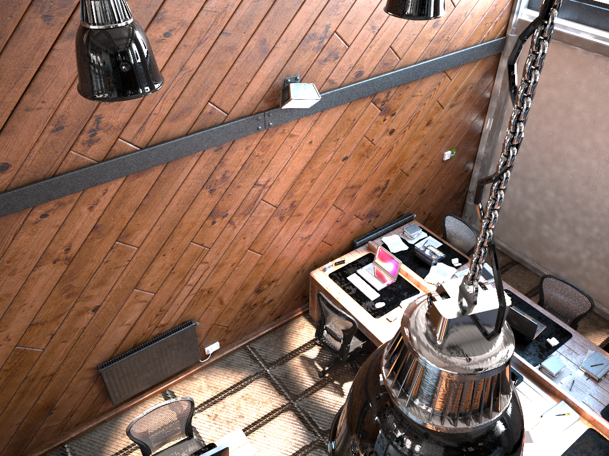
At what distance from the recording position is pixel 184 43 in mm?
3917

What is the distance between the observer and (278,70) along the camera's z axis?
179 inches

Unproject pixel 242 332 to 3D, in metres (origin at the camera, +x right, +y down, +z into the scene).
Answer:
(-0.72, 1.23, 6.19)

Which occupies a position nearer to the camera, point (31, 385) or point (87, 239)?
point (87, 239)

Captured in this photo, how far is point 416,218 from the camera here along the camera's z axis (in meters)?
7.19

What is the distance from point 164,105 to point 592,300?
15.1ft

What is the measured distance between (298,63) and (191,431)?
3471 mm

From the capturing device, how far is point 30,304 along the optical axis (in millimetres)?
4287

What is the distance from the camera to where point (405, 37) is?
17.3 ft

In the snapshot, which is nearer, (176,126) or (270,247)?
(176,126)

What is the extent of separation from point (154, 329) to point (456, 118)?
4.32 metres

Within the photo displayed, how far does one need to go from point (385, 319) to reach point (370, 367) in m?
4.61

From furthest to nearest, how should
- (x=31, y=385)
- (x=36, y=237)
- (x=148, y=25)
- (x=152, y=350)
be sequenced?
(x=152, y=350), (x=31, y=385), (x=36, y=237), (x=148, y=25)

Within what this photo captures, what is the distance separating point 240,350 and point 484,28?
4.63 metres

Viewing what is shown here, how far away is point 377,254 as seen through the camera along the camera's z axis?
6.19 meters

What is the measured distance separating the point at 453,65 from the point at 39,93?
4.27m

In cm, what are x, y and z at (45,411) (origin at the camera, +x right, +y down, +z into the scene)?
(-244, 174, 498)

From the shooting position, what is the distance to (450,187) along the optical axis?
731 cm

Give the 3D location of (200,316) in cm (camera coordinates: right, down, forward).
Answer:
(-111, 94, 559)

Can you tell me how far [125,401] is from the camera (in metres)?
5.56

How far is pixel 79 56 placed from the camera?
2575 millimetres

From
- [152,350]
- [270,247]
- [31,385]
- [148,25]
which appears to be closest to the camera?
[148,25]

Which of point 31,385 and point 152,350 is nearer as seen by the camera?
point 31,385
